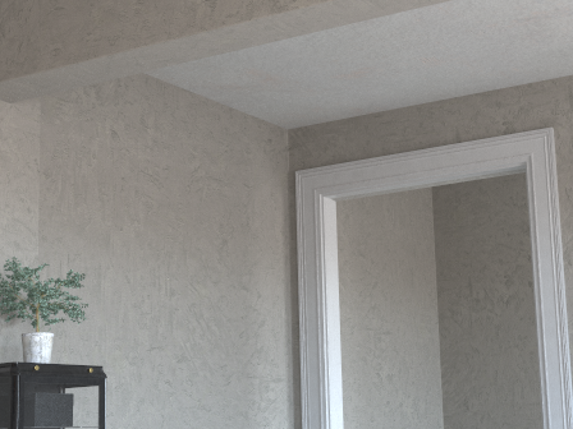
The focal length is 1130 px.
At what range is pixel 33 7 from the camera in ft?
17.7

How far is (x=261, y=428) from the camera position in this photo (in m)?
7.51

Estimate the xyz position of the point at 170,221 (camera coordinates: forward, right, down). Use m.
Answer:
(7.01, -0.69, 0.04)

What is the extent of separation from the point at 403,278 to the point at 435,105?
7.46ft

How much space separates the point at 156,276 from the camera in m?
6.83

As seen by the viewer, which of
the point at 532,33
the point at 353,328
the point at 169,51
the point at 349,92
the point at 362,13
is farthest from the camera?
the point at 353,328

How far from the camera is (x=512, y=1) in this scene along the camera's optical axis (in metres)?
5.89

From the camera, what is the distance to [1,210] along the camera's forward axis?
18.5ft

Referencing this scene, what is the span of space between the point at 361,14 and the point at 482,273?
5.50m

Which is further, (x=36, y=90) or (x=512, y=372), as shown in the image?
(x=512, y=372)

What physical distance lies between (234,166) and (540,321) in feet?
7.45

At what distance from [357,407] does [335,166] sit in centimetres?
192

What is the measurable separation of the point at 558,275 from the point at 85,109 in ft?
9.81

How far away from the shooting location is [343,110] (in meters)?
7.81

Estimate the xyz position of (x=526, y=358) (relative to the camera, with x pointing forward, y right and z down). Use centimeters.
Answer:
(943, 203, 122)

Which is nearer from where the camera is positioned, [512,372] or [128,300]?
[128,300]

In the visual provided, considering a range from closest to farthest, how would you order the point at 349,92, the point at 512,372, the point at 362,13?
the point at 362,13, the point at 349,92, the point at 512,372

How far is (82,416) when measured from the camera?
17.4ft

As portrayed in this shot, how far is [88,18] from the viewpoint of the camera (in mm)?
5191

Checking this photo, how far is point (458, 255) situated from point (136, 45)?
18.0ft

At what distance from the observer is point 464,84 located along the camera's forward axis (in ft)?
23.9

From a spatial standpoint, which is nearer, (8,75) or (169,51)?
(169,51)

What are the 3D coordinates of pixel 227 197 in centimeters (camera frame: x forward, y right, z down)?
(753, -38, -11)
